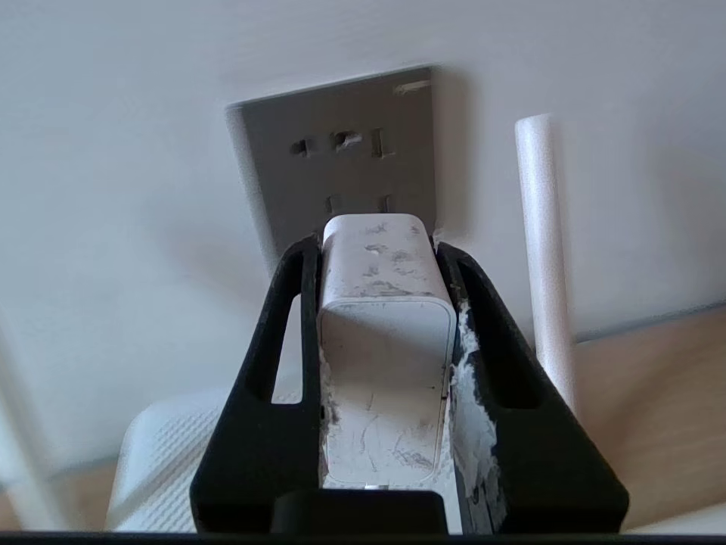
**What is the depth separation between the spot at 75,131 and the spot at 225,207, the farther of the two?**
Around 0.03m.

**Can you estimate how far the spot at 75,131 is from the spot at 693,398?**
Around 0.35m.

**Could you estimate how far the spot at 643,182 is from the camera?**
Around 0.27m.

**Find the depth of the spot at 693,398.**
Around 0.29m.

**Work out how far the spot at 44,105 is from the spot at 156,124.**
Around 0.04m.

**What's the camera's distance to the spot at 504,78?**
Around 0.22m.

